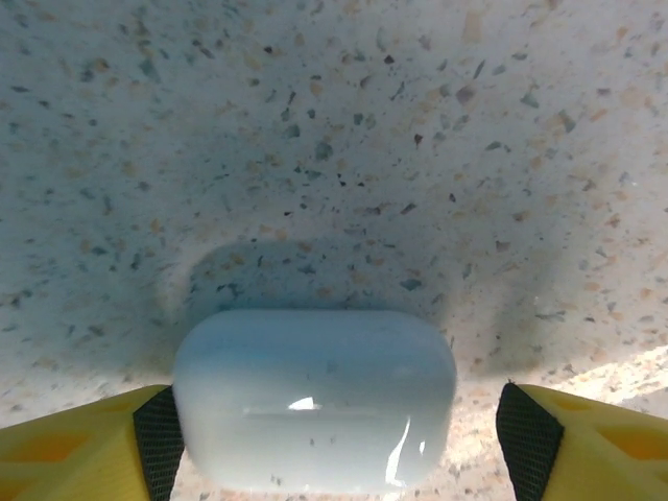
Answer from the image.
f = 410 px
Question: What distance separates the white case seen at x=313, y=403 from the camera? Tell me briefly.
Answer: Close to 7.9 cm.

Question: How far apart sideways are the gripper tips and the white case seen at x=313, y=403, and in what direction? Tell me briefly.
Answer: 0.6 cm left or so.

Question: Vertical misalignment, gripper frame, to the white case seen at x=313, y=403: how much and which way? Tell me briefly.
Answer: It's 1.1 cm up.

